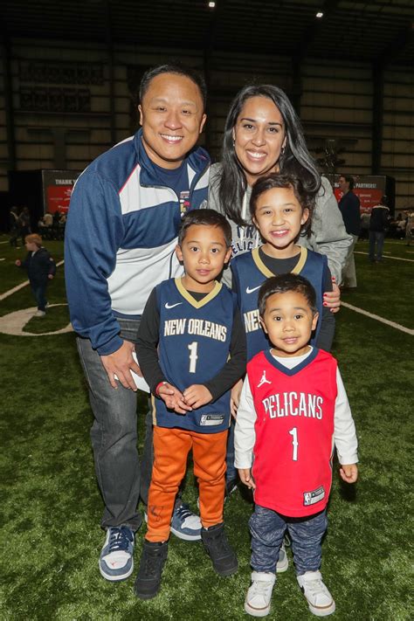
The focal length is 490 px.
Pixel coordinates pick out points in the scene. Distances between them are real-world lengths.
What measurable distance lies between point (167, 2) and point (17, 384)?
69.3ft

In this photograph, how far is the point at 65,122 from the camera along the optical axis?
944 inches

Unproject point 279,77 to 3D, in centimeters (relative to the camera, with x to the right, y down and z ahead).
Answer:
(381, -1219, 2555)

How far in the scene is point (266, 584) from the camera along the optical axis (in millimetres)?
2023

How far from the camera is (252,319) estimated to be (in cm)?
218

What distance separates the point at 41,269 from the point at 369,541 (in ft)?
18.5

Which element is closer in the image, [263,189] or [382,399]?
[263,189]

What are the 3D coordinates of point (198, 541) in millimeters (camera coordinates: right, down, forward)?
(-42, 1159, 2447)

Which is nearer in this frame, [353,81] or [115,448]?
[115,448]

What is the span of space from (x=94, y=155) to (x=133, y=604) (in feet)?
81.6

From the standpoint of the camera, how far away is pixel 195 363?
6.84 ft

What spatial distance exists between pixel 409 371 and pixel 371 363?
374 millimetres

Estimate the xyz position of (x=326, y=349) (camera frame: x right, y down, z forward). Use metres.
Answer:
(0.52, 0.17, 2.14)

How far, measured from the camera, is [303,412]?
187 centimetres

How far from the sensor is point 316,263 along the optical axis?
7.11 ft

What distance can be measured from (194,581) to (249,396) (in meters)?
0.89

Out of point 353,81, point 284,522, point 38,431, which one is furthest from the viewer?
point 353,81

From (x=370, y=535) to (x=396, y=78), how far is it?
2925 centimetres

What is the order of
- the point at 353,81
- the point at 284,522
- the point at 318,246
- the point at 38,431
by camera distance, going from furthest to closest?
the point at 353,81, the point at 38,431, the point at 318,246, the point at 284,522

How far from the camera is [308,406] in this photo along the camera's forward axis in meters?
1.88

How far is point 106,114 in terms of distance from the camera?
24.0 m

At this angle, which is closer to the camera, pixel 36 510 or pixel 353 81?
pixel 36 510

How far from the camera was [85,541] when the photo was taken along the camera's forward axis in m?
2.44
